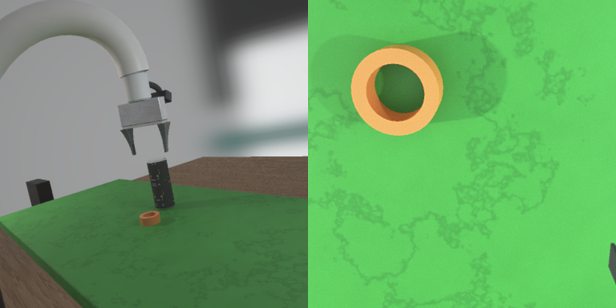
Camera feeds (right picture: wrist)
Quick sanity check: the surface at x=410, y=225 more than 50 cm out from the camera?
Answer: no
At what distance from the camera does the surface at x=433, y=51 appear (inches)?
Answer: 10.5 in or so.
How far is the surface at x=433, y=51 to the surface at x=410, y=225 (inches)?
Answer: Looks like 4.4 in.
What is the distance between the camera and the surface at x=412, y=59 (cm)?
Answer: 25.1 cm.
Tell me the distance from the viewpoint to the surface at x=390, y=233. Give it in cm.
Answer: Estimated at 30.9 cm.
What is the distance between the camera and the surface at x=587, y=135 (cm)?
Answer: That's 27.7 cm.
